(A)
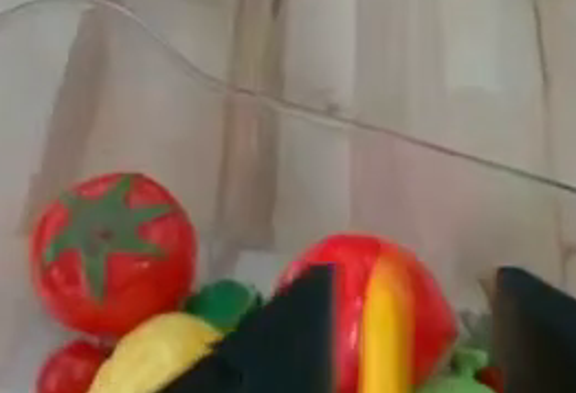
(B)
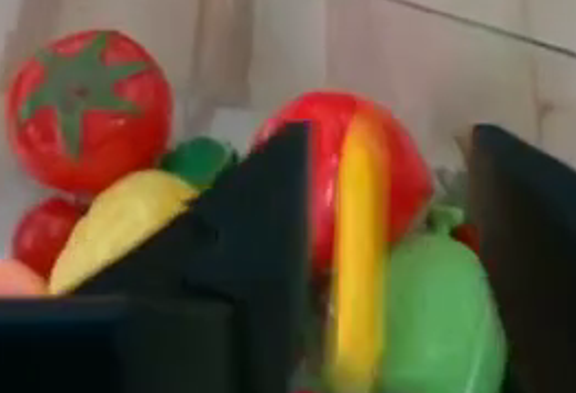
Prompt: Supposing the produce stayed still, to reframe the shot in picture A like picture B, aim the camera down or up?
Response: Down.

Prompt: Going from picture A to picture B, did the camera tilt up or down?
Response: Down.

